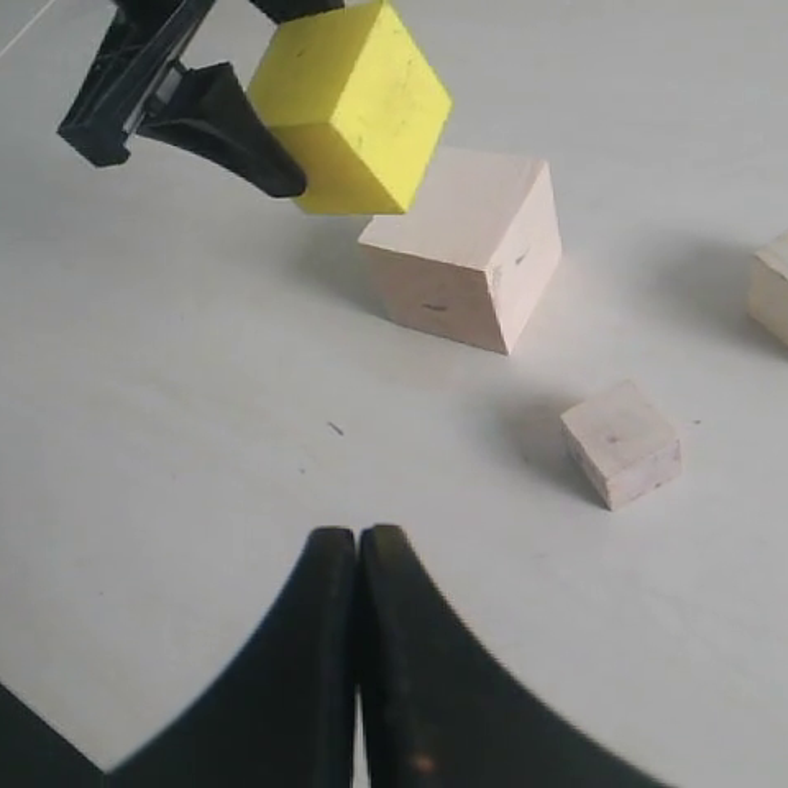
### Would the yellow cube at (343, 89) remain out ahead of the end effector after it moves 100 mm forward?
Yep

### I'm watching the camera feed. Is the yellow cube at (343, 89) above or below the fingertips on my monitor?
In the photo, the yellow cube at (343, 89) is above the fingertips.

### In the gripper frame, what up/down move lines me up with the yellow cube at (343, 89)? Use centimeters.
The up/down offset of the yellow cube at (343, 89) from the tool axis, in gripper coordinates, is 6.3 cm up.

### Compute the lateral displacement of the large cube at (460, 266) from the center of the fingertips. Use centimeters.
The left/right gap between the gripper fingers and the large cube at (460, 266) measures 6.1 cm to the right.

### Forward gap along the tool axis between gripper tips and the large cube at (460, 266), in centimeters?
Only counting the approach direction, the large cube at (460, 266) is forward of the fingertip plane by 31.2 cm.

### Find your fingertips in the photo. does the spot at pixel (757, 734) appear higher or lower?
The spot at pixel (757, 734) is lower in the photo.

